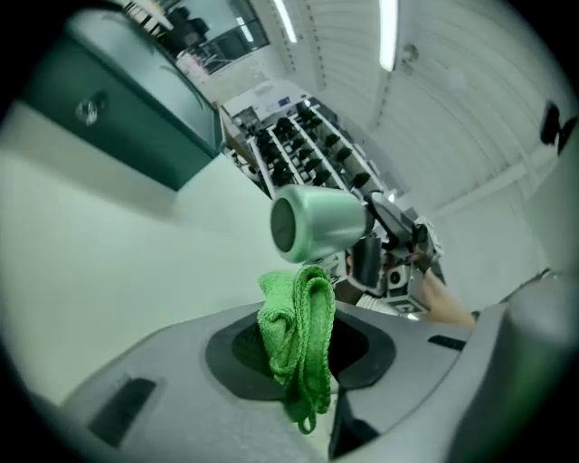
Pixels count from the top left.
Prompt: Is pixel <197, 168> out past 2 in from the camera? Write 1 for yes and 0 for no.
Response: 1

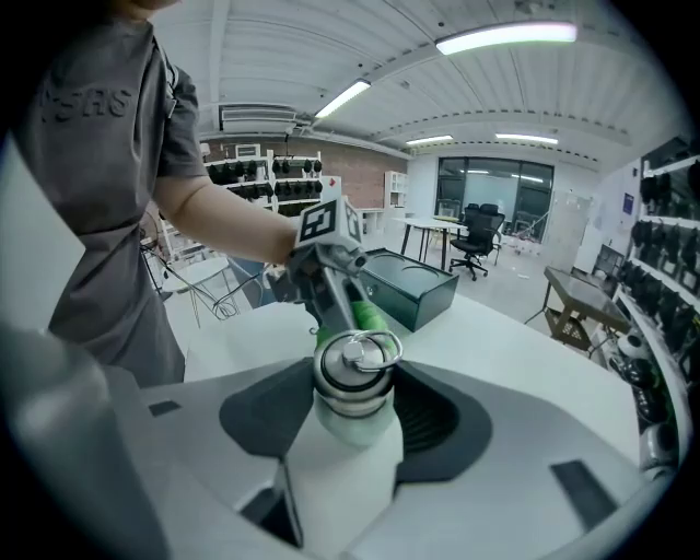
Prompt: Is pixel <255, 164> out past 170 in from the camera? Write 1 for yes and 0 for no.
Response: 0

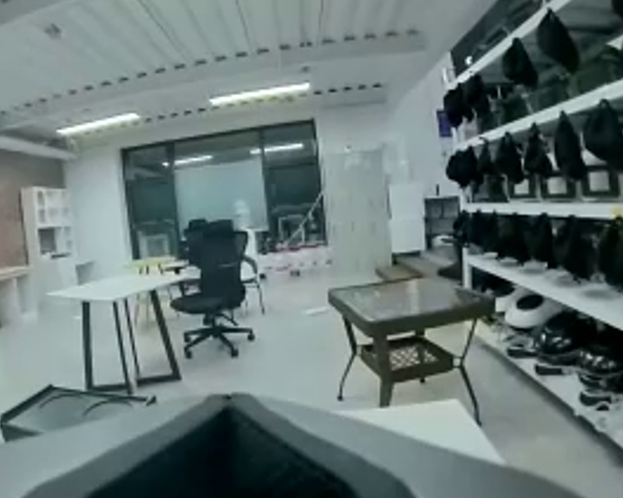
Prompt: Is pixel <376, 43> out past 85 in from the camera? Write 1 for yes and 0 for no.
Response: 1

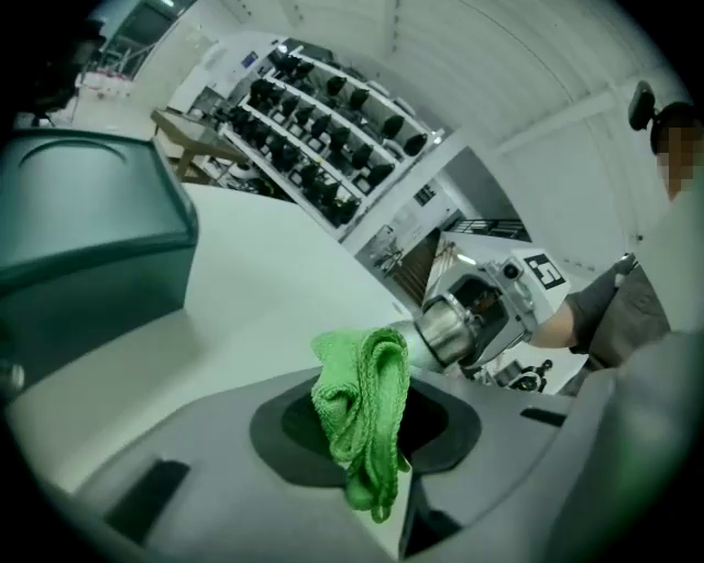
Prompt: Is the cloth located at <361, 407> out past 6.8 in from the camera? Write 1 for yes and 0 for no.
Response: 0

